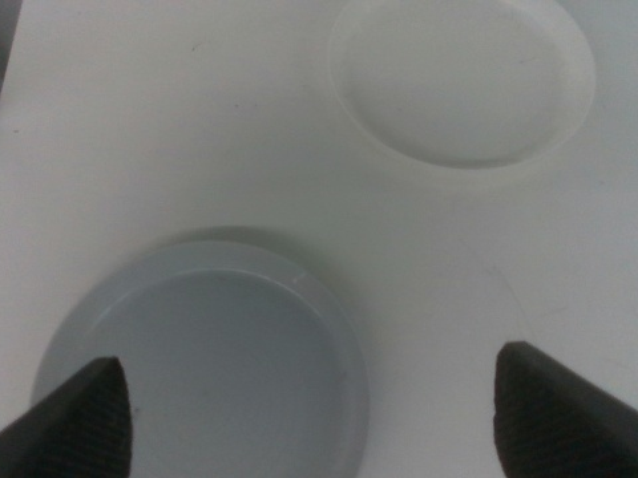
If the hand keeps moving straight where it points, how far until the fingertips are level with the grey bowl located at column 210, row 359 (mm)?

204 mm

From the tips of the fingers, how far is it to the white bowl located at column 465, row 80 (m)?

0.376 m

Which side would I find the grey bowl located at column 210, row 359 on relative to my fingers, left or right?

left

